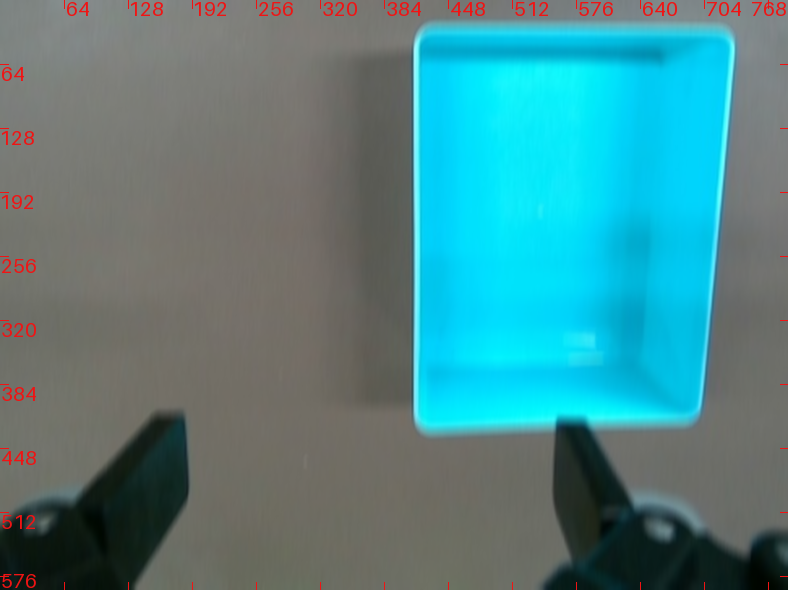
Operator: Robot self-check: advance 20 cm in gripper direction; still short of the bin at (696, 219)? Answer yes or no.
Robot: Yes
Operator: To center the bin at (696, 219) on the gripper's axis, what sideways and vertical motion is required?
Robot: Right by 24.4 cm / up by 0.7 cm
